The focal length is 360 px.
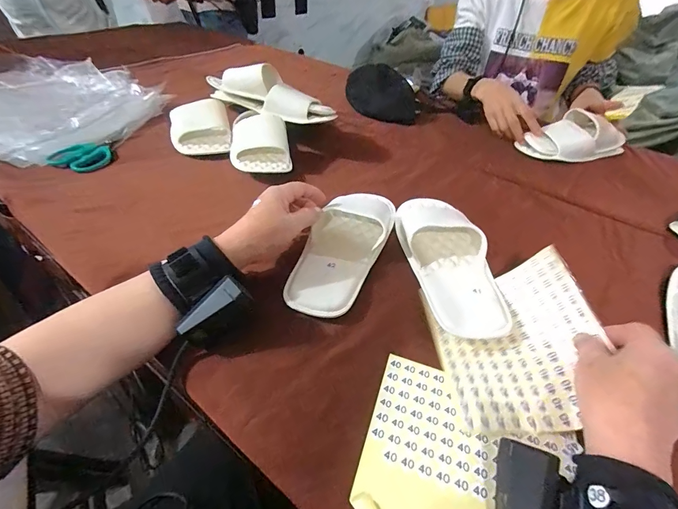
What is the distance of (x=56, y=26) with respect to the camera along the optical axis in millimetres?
1951

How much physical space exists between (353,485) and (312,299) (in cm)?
17.6

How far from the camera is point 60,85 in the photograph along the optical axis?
799 mm

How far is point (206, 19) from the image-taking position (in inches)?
63.79

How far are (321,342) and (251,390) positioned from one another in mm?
81

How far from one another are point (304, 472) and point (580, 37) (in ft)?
3.583

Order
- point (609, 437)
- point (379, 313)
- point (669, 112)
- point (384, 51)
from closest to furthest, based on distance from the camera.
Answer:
point (609, 437)
point (379, 313)
point (669, 112)
point (384, 51)

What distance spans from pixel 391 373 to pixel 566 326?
17.8 cm

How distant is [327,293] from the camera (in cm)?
39.1

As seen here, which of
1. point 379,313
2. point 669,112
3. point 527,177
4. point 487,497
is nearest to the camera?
point 487,497

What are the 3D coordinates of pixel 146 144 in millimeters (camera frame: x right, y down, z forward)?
(-369, -210, 683)

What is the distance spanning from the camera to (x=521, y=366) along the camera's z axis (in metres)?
0.351

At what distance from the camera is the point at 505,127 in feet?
2.518

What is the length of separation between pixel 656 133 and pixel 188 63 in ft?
6.438

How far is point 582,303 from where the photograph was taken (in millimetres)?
342

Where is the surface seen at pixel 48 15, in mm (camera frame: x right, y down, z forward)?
(-1496, -1227, 1835)

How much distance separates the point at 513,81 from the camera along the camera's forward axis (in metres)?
0.932

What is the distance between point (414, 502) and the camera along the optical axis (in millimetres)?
261

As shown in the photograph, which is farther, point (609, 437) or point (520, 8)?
point (520, 8)

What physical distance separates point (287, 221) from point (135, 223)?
25.6 cm

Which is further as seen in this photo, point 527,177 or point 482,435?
point 527,177

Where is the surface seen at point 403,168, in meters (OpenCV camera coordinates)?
(0.121, -0.160, 0.664)

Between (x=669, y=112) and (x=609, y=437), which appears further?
(x=669, y=112)
